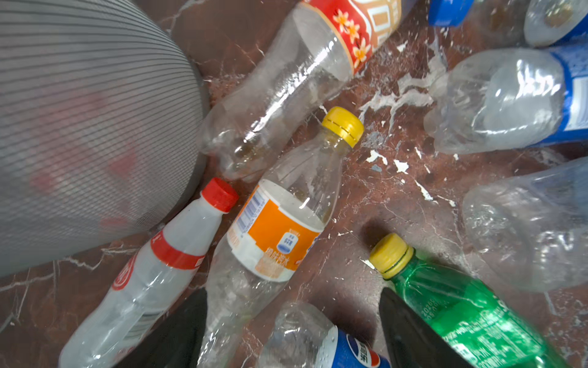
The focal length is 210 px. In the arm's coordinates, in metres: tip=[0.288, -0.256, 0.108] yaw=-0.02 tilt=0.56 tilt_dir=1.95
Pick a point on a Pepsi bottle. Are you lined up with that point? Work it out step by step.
Pepsi bottle: pixel (305, 335)
Spot straight below the gripper: (315, 247)
Gap right in the image ≈ -0.004 m
Gap up in the image ≈ -0.050 m
Image right, in the arm's axes = (cos(yaw), sin(yaw)) = (cos(-0.02), sin(-0.02)) = (1.000, -0.020)
Image up, in the arm's axes = (-sin(yaw), cos(yaw)) = (0.020, 1.000)
Move = gap right × image right + gap up × image up = -0.004 × (1.000, -0.020) + (-0.050) × (0.020, 1.000) = (-0.005, -0.050) m
Target = tip + move = (0.288, -0.256) + (-0.005, -0.050) = (0.283, -0.306) m
Length of the move = √((-0.005)² + (-0.050)²) = 0.050 m
Lined up (within 0.02 m)? 0.050 ≥ 0.02, so no
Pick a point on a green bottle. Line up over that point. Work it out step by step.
Green bottle: pixel (461, 318)
Spot straight below the gripper: (315, 247)
Gap right in the image ≈ 0.097 m
Gap up in the image ≈ -0.029 m
Image right, in the arm's axes = (cos(yaw), sin(yaw)) = (cos(-0.02), sin(-0.02)) = (1.000, -0.020)
Image up, in the arm's axes = (-sin(yaw), cos(yaw)) = (0.020, 1.000)
Move = gap right × image right + gap up × image up = 0.097 × (1.000, -0.020) + (-0.029) × (0.020, 1.000) = (0.096, -0.031) m
Target = tip + move = (0.288, -0.256) + (0.096, -0.031) = (0.384, -0.287) m
Length of the move = √(0.096² + (-0.031)²) = 0.101 m
Already lined up (within 0.02 m)? 0.101 ≥ 0.02, so no
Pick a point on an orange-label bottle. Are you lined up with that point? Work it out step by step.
Orange-label bottle: pixel (273, 235)
Spot straight below the gripper: (315, 247)
Gap right in the image ≈ -0.020 m
Gap up in the image ≈ 0.021 m
Image right, in the arm's axes = (cos(yaw), sin(yaw)) = (cos(-0.02), sin(-0.02)) = (1.000, -0.020)
Image up, in the arm's axes = (-sin(yaw), cos(yaw)) = (0.020, 1.000)
Move = gap right × image right + gap up × image up = -0.020 × (1.000, -0.020) + 0.021 × (0.020, 1.000) = (-0.020, 0.021) m
Target = tip + move = (0.288, -0.256) + (-0.020, 0.021) = (0.268, -0.235) m
Length of the move = √((-0.020)² + 0.021²) = 0.029 m
Lined up (within 0.02 m)? 0.029 ≥ 0.02, so no
